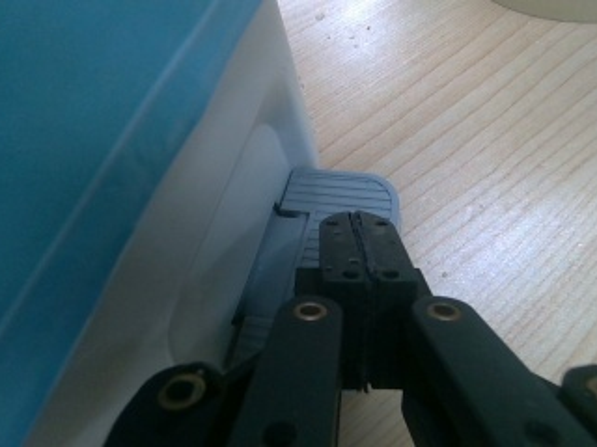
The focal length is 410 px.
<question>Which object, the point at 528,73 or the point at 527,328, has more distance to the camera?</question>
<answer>point at 528,73</answer>
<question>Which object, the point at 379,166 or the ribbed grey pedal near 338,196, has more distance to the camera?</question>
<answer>point at 379,166</answer>
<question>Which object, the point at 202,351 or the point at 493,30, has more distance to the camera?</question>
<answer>point at 493,30</answer>
